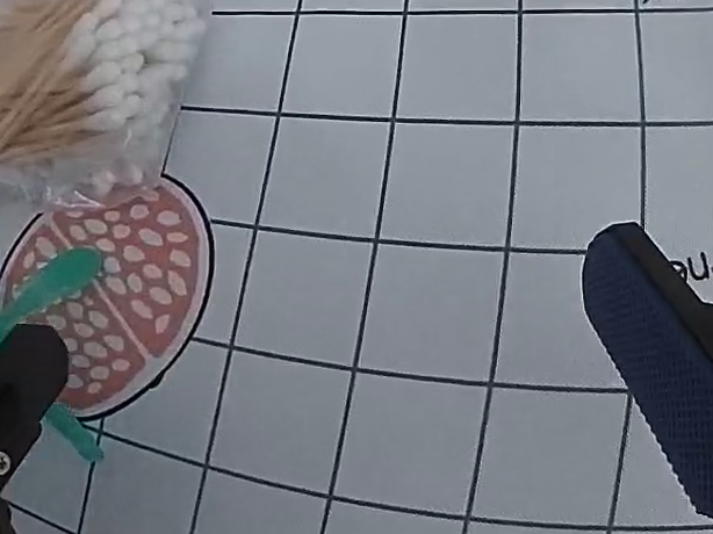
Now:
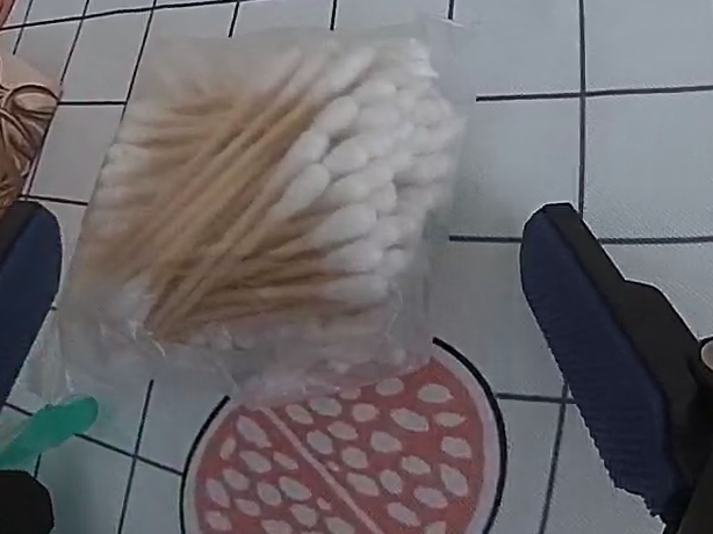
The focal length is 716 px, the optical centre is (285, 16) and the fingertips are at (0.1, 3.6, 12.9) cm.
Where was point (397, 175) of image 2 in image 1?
[143, 49]
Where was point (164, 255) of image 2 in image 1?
out of view
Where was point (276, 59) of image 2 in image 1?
out of view
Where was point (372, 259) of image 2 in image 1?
[115, 98]
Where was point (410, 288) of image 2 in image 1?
[146, 128]
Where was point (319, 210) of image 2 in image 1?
[87, 66]
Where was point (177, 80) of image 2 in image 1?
out of view
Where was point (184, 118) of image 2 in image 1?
[18, 14]
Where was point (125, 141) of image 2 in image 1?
out of view
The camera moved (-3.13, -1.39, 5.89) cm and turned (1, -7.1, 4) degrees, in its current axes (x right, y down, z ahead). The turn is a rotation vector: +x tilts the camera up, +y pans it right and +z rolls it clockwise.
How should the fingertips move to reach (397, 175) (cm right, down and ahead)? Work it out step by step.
Same point in image 1: (143, 49)
Lens distortion: small
With the camera's turn undone = (143, 49) rotated by (-1, 7.1, -4) degrees = (236, 68)
Disparity in x = 236 − 397 = -161 px
Pixels from centre = 236 − 285 = -49 px
Depth = (focal length × move right − pixels from centre × move ahead) / disparity = (716 × (-3.13) − (-49) × 5.89) / (-161) = (-2241.08 − (-288.61)) / (-161) = -1952.47 / (-161) = 12.1 cm
Right of the camera ≈ 2.0 cm
Down from the camera ≈ 2.8 cm
From the fingertips = (right, down, depth) − fingertips = (2.0, 2.8, 12.1) − (0.1, 3.6, 12.9) = (1.9, -0.8, -0.8) cm
If I closed now, would that point be between the fingertips? maybe
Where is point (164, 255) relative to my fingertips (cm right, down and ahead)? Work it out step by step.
Same point in image 1: out of view, so can't triangulate
Estimated depth ≈ 12.5 cm
Right of the camera ≈ -2.2 cm
Down from the camera ≈ 4.4 cm
From the fingertips = (right, down, depth) − fingertips = (-2.2, 4.4, 12.5) − (0.1, 3.6, 12.9) = (-2.3, 0.8, -0.4) cm
If I closed now, would that point be between the fingertips? maybe
